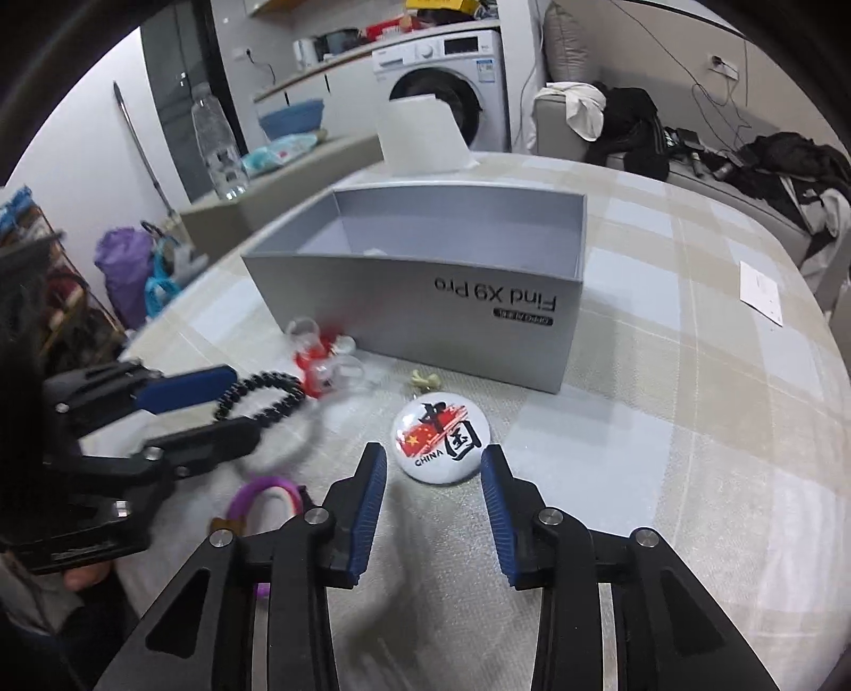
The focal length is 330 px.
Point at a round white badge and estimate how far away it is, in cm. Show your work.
Location: (441, 432)
Edges: (394, 447), (489, 428)
Size in pixels = √((489 - 394)² + (447 - 428)²) = 97 px
True size ≈ 4.0 cm
Depth = focal length × true size / size in pixels = 330 × 4.0 / 97 = 13.6 cm
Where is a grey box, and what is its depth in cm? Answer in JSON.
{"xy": [459, 277], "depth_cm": 11.9}
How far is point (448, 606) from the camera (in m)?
0.095
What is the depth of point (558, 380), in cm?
14.0
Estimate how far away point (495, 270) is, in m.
0.111
